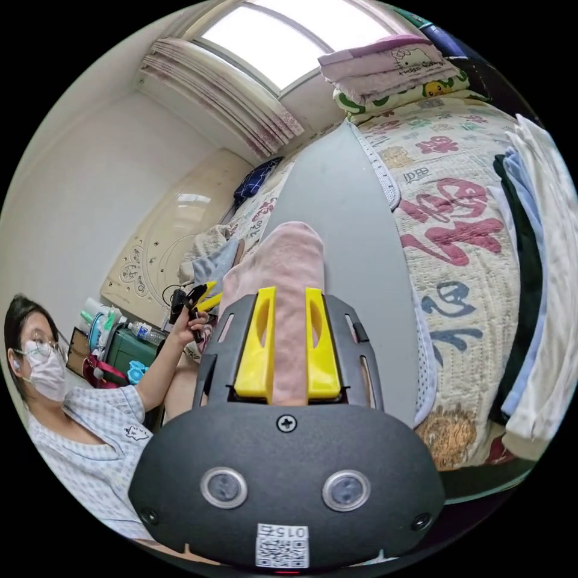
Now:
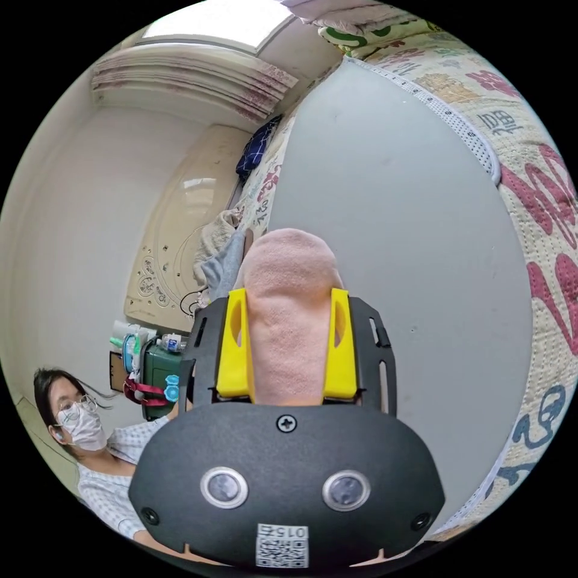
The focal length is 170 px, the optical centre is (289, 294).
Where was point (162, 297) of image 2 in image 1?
[141, 287]
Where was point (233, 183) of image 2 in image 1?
[227, 206]
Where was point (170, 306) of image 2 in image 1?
[147, 297]
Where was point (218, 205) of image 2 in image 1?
[208, 222]
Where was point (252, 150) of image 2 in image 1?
[251, 181]
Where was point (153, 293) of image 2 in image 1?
[134, 281]
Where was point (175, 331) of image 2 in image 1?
[145, 322]
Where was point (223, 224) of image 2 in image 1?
[217, 234]
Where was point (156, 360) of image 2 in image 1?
[124, 342]
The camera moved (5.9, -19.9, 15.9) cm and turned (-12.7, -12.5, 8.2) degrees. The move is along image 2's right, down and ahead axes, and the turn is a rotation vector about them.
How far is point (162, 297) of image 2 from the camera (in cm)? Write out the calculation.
Match in image 1: (141, 287)
Lens distortion: too large to triangulate
Estimated depth ~ 119.9 cm
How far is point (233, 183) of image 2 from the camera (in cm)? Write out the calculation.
Match in image 1: (227, 206)
Lens distortion: too large to triangulate
Estimated depth ~ 146.6 cm
